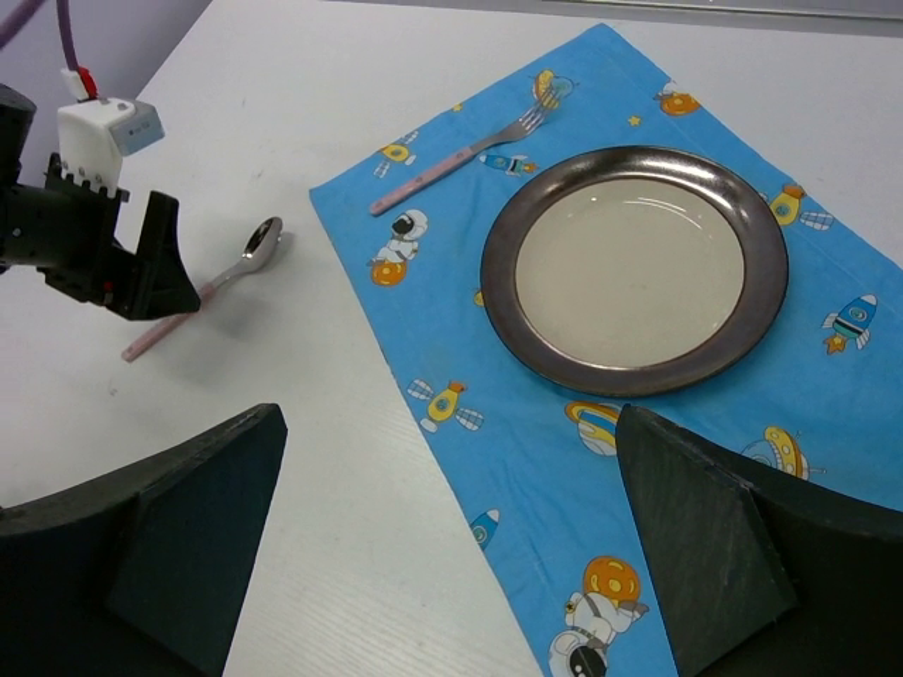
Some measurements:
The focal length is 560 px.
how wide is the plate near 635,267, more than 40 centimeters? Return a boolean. False
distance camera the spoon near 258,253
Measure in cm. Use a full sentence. The range from the camera to the spoon near 258,253 is 54.3 centimeters.
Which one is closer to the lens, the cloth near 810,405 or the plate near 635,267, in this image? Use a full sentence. When the cloth near 810,405 and the plate near 635,267 are compared by distance to the camera, the closer is the cloth.
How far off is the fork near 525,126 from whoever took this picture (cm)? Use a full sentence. The depth of the fork near 525,126 is 54.4 centimeters.
